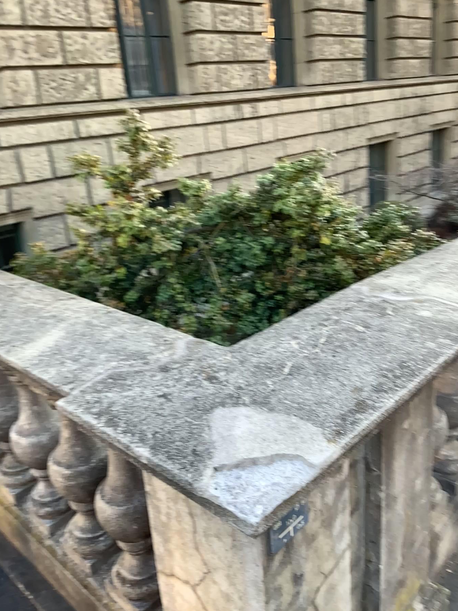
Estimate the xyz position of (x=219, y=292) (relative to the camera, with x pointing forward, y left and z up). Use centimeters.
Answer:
(282, 5, 7)

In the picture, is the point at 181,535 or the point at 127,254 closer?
the point at 181,535

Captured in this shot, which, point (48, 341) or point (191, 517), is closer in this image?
point (191, 517)

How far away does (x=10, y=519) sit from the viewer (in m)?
2.24

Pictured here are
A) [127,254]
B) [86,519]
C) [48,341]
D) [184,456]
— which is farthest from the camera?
[127,254]

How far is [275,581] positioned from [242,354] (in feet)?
1.48

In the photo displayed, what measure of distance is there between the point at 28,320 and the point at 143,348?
0.44 metres

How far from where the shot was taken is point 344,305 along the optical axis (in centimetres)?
143

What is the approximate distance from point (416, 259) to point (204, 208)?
1.44 metres

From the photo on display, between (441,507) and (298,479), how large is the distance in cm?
120

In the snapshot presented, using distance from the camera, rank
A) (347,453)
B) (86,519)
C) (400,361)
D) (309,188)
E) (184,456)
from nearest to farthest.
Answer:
(184,456) → (347,453) → (400,361) → (86,519) → (309,188)

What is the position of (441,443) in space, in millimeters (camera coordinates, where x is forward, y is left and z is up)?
(1980, -771, -499)

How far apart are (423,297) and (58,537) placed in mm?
1483

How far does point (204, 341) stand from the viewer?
1.35 meters

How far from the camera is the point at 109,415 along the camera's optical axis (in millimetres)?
1036

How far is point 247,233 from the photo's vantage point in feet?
9.82

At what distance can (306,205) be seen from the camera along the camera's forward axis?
2656 mm

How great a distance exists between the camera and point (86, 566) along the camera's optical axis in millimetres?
1822

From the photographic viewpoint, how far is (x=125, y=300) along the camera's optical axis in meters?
2.79

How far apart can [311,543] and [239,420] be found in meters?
0.35

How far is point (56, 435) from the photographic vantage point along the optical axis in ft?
6.21

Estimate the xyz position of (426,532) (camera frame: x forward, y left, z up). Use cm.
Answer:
(161, -58, -67)
